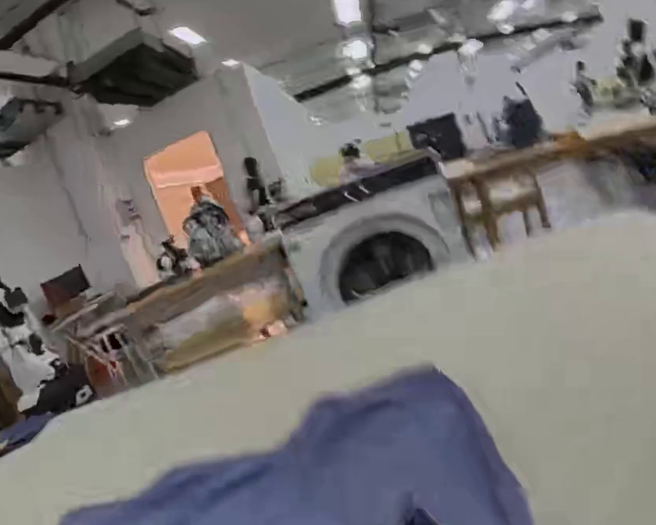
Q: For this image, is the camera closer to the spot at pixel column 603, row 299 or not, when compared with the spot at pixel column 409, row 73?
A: Yes
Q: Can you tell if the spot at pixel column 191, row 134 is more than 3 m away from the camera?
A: Yes
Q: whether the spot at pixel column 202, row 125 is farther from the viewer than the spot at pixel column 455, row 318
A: Yes
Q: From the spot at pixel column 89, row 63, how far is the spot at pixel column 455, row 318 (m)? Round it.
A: 5.9 m
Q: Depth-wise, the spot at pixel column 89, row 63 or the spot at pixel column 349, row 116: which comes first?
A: The spot at pixel column 89, row 63
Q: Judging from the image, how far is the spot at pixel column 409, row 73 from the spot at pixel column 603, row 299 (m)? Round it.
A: 8.3 m
